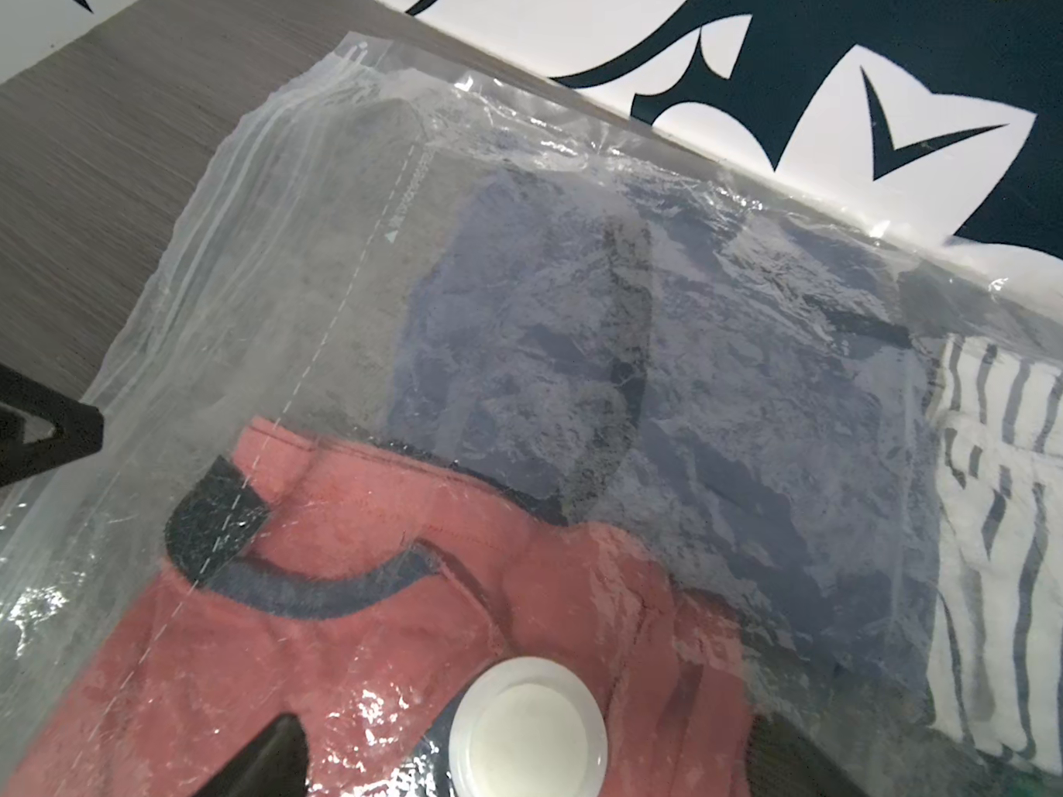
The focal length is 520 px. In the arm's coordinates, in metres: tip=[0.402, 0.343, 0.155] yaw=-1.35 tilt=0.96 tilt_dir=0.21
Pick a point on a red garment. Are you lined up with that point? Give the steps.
Red garment: pixel (672, 664)
Going straight down, the gripper lands at: (544, 738)
Gap right in the picture ≈ 0.053 m
Gap up in the picture ≈ 0.026 m
Picture right, in the arm's axes = (cos(yaw), sin(yaw)) = (cos(-1.35), sin(-1.35)) = (0.219, -0.976)
Picture up, in the arm's axes = (-sin(yaw), cos(yaw)) = (0.976, 0.219)
Move = gap right × picture right + gap up × picture up = 0.053 × (0.219, -0.976) + 0.026 × (0.976, 0.219) = (0.037, -0.046) m
New position = tip + move = (0.402, 0.343) + (0.037, -0.046) = (0.439, 0.297) m
Length of the move = √(0.037² + (-0.046)²) = 0.059 m
Lined up (within 0.02 m)? 0.059 ≥ 0.02, so no
